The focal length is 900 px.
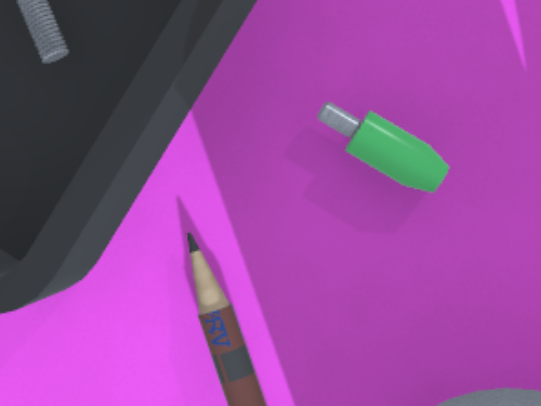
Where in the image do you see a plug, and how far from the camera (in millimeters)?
(387, 148), 233 millimeters

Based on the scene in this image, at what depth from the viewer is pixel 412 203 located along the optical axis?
24.6 centimetres

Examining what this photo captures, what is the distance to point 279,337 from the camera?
245 millimetres

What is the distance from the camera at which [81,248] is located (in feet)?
0.67

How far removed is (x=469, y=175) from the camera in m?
0.25

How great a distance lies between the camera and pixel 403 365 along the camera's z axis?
0.805ft

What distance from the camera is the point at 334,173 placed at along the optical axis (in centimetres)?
24.5

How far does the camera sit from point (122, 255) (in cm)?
24.5
